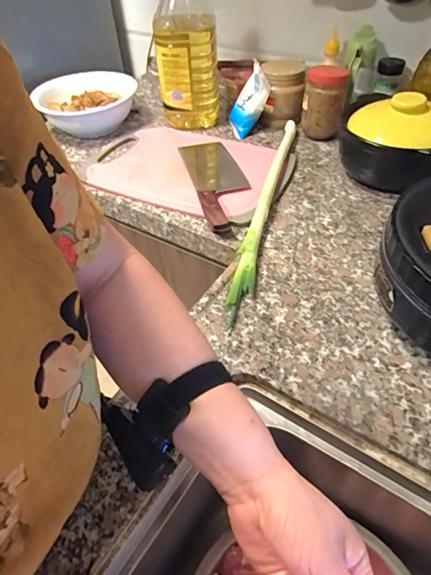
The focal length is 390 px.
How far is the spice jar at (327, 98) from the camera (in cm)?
81.9
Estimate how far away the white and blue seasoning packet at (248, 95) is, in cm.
89.7
